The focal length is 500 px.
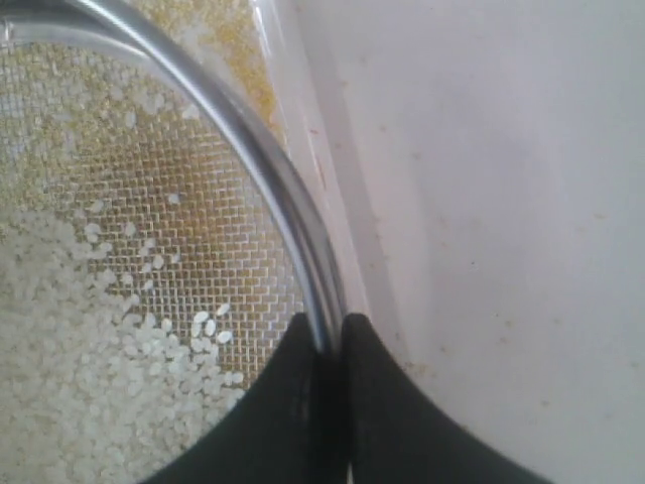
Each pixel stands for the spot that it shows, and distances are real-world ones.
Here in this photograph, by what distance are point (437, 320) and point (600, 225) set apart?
63 mm

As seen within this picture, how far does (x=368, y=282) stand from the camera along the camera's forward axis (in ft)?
0.608

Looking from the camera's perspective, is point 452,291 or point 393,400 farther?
point 452,291

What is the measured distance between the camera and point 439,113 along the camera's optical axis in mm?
174

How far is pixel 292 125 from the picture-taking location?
0.181 m

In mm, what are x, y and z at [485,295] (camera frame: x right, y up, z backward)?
(59, -27, -179)

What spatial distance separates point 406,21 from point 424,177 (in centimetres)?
5.4

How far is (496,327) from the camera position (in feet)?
0.588

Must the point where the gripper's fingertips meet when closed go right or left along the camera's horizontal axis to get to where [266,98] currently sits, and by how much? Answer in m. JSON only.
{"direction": "left", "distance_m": 0.021}

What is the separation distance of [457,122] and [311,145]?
0.052m

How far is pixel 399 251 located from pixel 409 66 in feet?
0.216

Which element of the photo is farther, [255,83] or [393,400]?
[255,83]

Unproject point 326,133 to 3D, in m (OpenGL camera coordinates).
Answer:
(0.002, 0.032, -0.182)

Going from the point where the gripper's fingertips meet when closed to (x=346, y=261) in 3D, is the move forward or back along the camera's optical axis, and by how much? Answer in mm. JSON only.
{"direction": "forward", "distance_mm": 61}

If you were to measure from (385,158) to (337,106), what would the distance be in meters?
0.026

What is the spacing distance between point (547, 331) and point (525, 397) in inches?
1.02

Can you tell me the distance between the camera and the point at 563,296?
0.173 meters

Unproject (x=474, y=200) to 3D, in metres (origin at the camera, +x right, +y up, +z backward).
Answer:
(0.054, 0.007, -0.175)

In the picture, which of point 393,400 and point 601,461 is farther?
point 601,461

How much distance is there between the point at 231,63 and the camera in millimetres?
179

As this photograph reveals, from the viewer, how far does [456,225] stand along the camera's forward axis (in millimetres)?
177

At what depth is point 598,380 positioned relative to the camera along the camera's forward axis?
0.174 metres

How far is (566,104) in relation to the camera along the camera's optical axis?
0.166 metres

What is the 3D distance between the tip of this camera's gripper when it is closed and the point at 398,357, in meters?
0.075

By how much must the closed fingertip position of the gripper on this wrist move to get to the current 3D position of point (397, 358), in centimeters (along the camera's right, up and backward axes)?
(2.7, -1.8, -6.8)
